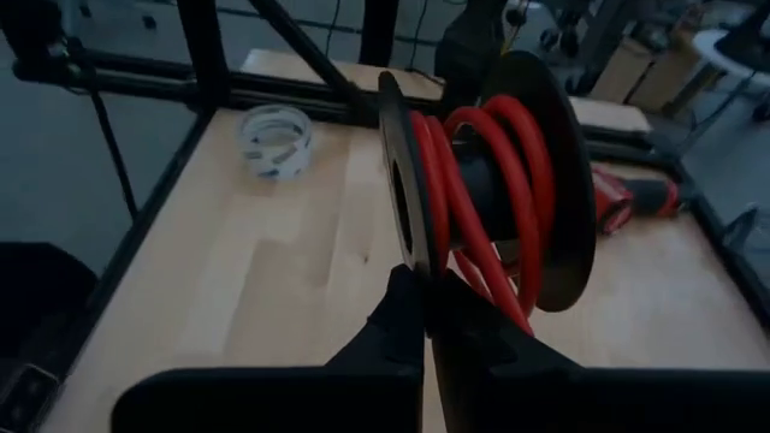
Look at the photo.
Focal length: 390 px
The tape roll is where the small black spool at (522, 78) has to end up. Which way does it move, left or right?
left

Would the gripper, opening to 6cm, be wide enough for the tape roll? Reply YES or NO.
NO

If the robot picked up the tape roll and carried it to the small black spool, would that object end up farther from the camera or closer to it than where it started?
closer

